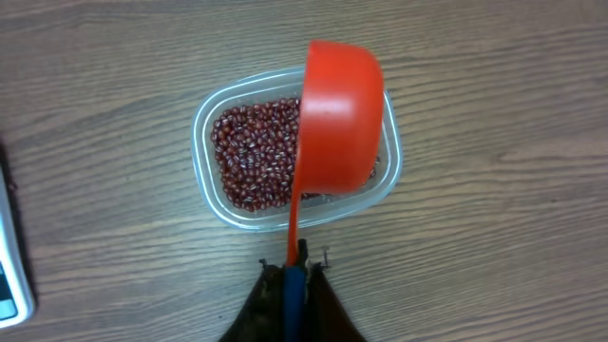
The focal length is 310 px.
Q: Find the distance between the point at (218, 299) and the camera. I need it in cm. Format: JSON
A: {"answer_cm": 29.7}
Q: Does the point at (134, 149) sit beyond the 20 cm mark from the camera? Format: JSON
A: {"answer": true}
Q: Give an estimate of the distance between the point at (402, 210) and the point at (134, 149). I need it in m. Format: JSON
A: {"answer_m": 0.272}
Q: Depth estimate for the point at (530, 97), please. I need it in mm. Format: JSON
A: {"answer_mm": 337}
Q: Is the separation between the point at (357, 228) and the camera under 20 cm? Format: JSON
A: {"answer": false}
